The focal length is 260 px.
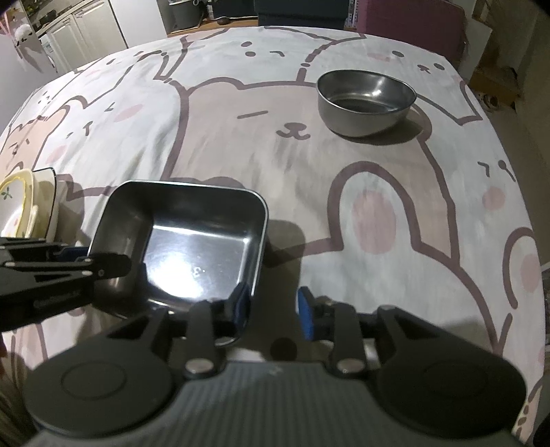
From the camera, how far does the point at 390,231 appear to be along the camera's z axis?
0.689 feet

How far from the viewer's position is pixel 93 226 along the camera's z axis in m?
0.227

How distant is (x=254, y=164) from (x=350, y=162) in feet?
0.312

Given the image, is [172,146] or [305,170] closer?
[305,170]

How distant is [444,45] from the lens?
1144 millimetres

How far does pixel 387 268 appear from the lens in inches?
7.78

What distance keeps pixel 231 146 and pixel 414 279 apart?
0.723 feet

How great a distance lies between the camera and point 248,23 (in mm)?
1470

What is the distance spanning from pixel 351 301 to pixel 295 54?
36.9cm

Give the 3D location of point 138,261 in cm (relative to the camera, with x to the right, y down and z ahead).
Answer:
(-11.5, 2.4, 19.2)

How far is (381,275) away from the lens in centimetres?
19.5

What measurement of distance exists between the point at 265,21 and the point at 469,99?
3.084 feet

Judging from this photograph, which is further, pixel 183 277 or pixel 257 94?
pixel 257 94

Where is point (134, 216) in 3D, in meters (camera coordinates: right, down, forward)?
(-0.119, -0.014, 0.194)

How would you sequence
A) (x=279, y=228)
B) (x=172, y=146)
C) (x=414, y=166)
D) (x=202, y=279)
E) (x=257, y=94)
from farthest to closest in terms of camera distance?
(x=257, y=94), (x=172, y=146), (x=414, y=166), (x=279, y=228), (x=202, y=279)

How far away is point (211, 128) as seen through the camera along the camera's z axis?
0.271m

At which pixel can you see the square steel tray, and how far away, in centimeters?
(193, 240), 19.9 centimeters

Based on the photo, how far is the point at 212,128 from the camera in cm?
27.1
